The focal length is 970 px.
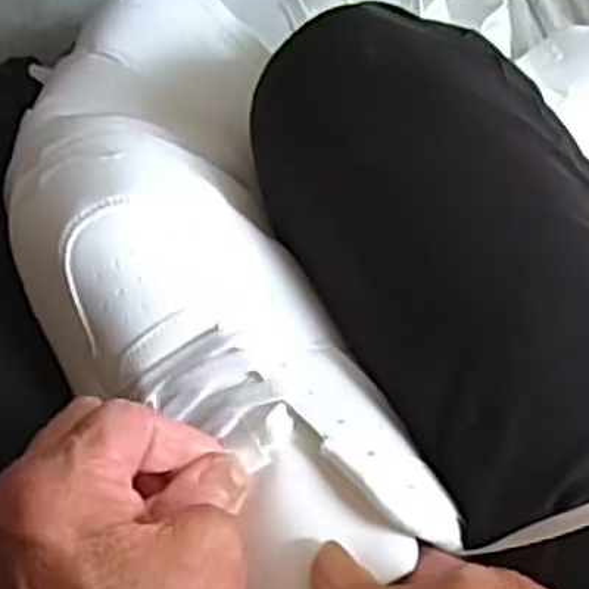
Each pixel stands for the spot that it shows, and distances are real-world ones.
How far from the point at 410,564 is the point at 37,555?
125 mm

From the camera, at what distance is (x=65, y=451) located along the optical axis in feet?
0.893

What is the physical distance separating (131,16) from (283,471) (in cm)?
31.2

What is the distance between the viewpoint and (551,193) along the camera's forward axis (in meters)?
0.384

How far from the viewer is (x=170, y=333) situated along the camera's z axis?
0.355 metres

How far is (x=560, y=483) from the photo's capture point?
0.319 meters

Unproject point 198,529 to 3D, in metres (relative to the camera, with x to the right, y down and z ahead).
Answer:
(-0.026, 0.064, 0.266)

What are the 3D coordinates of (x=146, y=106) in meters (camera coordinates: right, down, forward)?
(-0.077, -0.098, 0.507)

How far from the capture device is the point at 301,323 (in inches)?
14.88

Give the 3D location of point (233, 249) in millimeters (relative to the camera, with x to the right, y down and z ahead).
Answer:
(-24, -18, 388)

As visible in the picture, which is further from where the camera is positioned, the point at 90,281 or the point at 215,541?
the point at 90,281

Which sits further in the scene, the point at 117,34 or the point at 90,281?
the point at 117,34

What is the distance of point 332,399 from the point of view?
1.131 feet

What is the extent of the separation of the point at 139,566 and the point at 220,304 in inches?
4.88

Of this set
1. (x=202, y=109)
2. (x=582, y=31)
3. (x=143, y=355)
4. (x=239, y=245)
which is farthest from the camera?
(x=582, y=31)

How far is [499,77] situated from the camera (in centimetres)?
43.4

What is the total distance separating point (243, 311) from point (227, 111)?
18.0cm

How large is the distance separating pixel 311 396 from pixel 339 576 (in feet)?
0.222

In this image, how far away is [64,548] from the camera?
258 millimetres

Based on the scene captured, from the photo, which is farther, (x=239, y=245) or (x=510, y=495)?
(x=239, y=245)

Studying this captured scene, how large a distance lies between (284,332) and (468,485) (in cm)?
8.9

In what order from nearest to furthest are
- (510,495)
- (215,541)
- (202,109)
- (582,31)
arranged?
(215,541) < (510,495) < (202,109) < (582,31)

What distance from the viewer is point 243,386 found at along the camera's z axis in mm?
344
